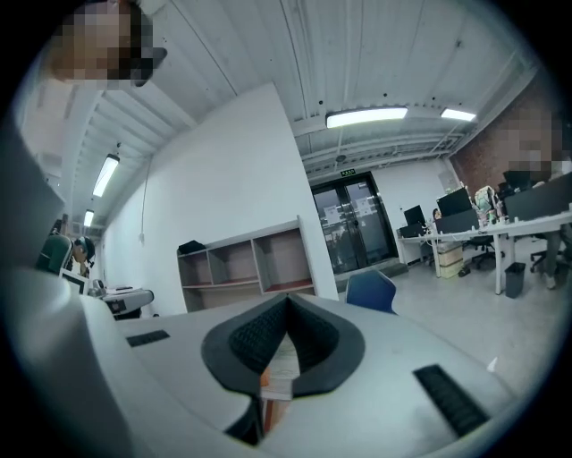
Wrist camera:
1. Tell me if the surface at [243, 179] is beyond 40 centimeters from the camera. (Y/N)
Y
2. what depth is the surface at [413, 220] at
215 centimeters
3. Guess how far the surface at [166, 222] is from the lens.
99 centimeters
